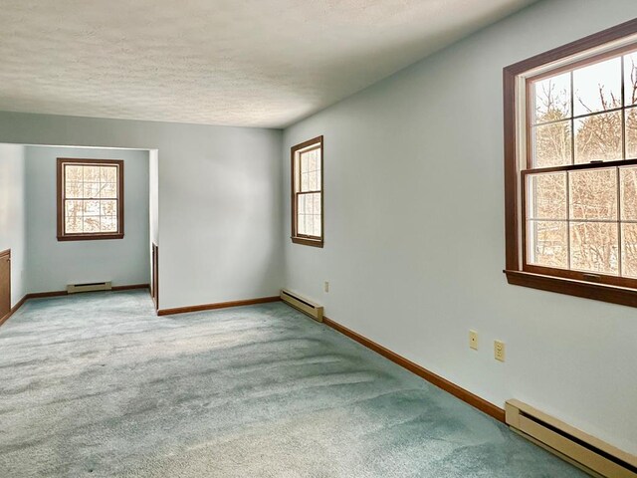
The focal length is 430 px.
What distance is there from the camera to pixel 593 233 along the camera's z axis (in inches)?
86.8

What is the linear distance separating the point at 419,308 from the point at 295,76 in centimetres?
218

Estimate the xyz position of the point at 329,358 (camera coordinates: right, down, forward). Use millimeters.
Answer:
(100, 1045, 3748)

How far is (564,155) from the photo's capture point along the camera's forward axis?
7.63ft

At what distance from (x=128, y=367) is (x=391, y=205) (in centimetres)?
261

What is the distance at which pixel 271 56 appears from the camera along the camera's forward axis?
10.3ft

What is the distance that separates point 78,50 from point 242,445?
2.81 meters

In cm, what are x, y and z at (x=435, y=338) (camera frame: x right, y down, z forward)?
(88, 74, 323)

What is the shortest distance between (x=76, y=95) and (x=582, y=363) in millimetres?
4581

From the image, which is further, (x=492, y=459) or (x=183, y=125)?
(x=183, y=125)

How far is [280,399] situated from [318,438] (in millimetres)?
578

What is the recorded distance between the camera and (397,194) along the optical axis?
3.60 metres

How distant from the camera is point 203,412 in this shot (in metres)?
2.79

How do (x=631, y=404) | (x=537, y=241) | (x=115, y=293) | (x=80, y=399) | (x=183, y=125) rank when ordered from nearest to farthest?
(x=631, y=404) < (x=537, y=241) < (x=80, y=399) < (x=183, y=125) < (x=115, y=293)

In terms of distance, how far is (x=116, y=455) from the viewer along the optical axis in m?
2.29

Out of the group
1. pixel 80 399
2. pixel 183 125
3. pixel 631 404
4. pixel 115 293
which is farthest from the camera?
pixel 115 293

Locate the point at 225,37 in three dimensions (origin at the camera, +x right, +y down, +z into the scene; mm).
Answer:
(-601, -1303, 2781)

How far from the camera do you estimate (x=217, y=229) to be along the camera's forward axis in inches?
228

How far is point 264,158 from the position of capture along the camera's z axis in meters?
5.99

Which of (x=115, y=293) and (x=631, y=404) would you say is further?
(x=115, y=293)

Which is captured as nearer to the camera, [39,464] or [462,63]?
[39,464]

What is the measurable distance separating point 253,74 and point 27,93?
2.22 meters

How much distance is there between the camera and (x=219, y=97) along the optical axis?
4.25 m
